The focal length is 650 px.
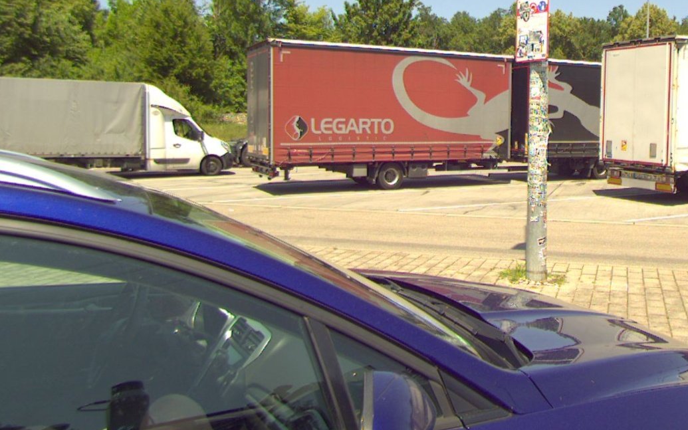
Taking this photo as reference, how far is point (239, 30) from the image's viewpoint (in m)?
40.9

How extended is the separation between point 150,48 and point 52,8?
8160 mm

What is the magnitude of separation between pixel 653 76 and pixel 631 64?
823mm

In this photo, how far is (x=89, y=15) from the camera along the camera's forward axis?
47187mm

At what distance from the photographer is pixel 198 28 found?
145 ft

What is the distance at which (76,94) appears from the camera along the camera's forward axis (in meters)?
22.7

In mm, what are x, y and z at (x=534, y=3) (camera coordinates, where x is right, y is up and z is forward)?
(1850, 1978, 6063)

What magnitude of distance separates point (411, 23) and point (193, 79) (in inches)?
602

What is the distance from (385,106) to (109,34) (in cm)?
3599

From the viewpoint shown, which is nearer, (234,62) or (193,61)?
(193,61)

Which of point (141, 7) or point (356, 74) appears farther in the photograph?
point (141, 7)

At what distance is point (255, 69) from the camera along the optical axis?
1831 centimetres

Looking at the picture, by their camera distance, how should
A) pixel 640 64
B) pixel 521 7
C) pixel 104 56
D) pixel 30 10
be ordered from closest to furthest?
pixel 521 7 < pixel 640 64 < pixel 30 10 < pixel 104 56

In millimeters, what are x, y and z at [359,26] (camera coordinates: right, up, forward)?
(1058, 11985, 43080)

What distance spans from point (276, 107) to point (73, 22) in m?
29.8

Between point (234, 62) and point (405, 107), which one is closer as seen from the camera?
point (405, 107)

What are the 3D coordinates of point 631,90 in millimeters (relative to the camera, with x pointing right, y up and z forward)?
(7304, 3029, 15637)

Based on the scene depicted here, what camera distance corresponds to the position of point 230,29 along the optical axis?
41.4m

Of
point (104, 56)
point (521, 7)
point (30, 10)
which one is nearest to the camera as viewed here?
point (521, 7)

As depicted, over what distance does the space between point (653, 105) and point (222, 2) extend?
33268 mm

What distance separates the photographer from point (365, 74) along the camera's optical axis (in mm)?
18486

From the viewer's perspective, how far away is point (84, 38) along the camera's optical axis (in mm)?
45989

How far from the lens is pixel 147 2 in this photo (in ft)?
128
